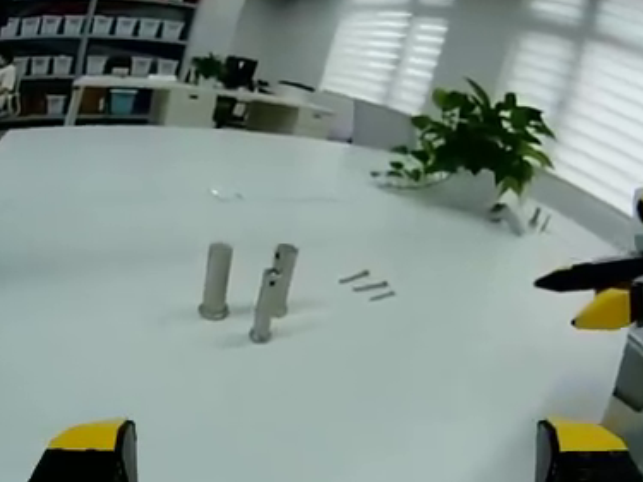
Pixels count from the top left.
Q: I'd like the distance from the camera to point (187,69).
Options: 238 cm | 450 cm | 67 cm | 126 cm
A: 450 cm
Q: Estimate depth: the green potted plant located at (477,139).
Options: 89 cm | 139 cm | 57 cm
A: 89 cm
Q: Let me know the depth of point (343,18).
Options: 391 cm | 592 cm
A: 391 cm
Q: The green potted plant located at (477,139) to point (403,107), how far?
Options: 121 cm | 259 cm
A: 259 cm
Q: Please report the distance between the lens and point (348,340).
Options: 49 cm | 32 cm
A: 32 cm
